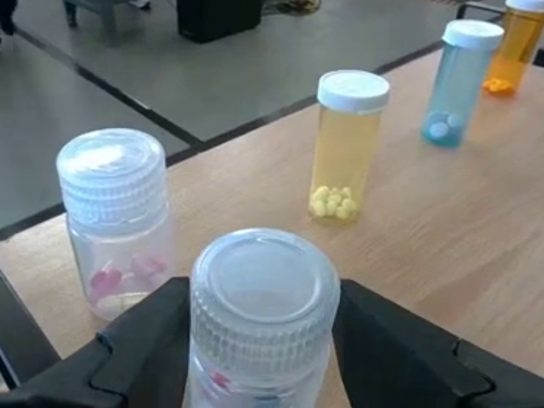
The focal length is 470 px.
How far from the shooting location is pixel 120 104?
2392mm

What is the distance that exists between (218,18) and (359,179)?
10.638 ft

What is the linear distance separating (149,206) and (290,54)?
120.23 inches

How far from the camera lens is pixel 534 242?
0.705 feet

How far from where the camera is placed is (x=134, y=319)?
0.259 ft

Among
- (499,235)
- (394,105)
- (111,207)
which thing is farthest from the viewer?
(394,105)

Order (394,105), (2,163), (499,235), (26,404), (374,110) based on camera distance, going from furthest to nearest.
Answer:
(2,163), (394,105), (499,235), (374,110), (26,404)

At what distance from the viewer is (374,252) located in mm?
205

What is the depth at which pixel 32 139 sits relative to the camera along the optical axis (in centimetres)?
206.8

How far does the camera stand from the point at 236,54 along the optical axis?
9.895 feet

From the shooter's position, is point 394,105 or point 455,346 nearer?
point 455,346

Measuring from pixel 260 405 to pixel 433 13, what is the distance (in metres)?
4.152

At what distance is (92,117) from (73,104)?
0.655 feet

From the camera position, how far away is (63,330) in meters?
0.160

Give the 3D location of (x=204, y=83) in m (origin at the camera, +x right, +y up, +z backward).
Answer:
(-0.382, 0.673, -2.648)

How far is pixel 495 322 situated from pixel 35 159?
2.084 metres

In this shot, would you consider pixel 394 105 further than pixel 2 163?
No

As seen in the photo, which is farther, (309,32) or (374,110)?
(309,32)

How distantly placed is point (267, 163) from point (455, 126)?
106 millimetres

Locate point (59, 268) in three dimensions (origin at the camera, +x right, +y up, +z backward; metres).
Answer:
(-0.086, -0.026, -0.181)

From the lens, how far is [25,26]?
3.268 m

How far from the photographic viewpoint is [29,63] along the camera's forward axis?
275.6 cm

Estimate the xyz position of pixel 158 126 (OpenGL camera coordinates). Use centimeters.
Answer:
(-54.9, 37.4, -223.9)
